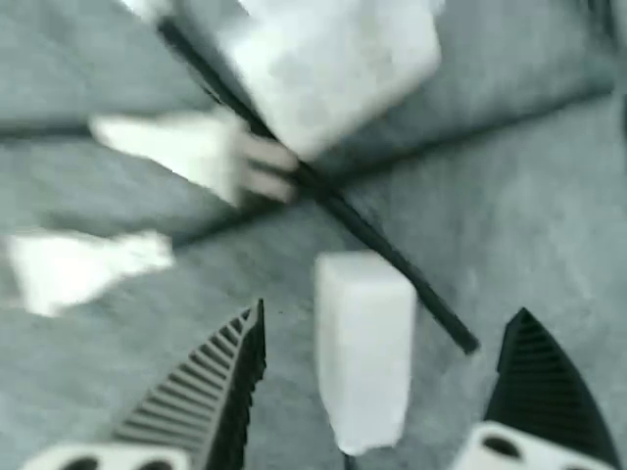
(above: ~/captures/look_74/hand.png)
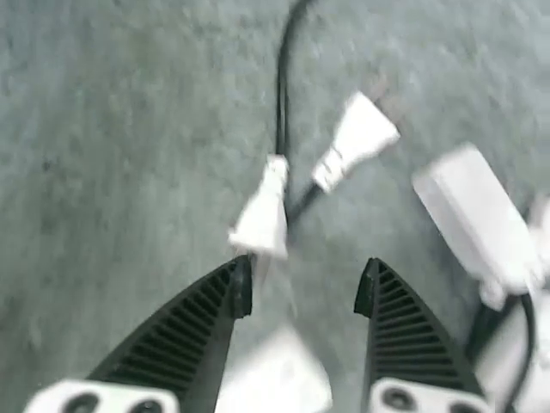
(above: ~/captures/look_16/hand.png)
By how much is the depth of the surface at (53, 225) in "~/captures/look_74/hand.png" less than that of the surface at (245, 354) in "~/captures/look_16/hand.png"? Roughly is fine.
4 centimetres.
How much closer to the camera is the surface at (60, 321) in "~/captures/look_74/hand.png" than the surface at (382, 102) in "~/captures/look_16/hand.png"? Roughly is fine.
3 centimetres.
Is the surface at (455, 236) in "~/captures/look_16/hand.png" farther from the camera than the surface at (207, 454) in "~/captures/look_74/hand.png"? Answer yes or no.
Yes.
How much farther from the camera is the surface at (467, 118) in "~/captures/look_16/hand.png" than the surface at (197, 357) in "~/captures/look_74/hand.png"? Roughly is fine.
8 centimetres.
